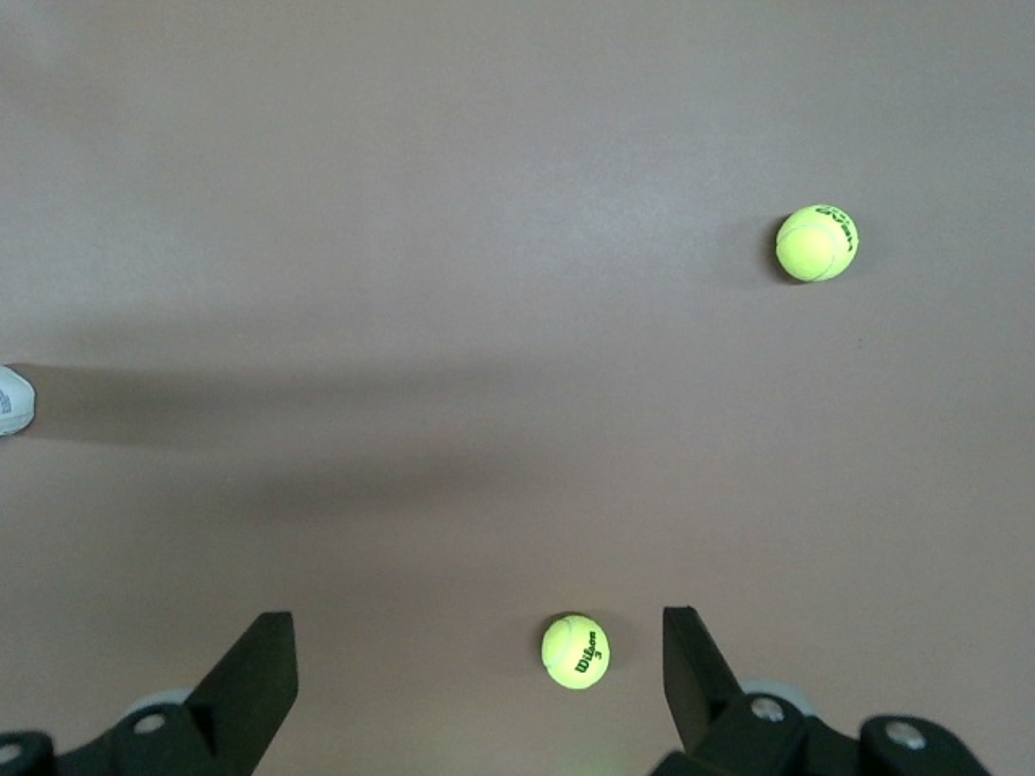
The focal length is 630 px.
### At which pixel can you see a yellow tennis ball, and how far away, in cm? If it isn't there, say "None".
576,652, 60.9 centimetres

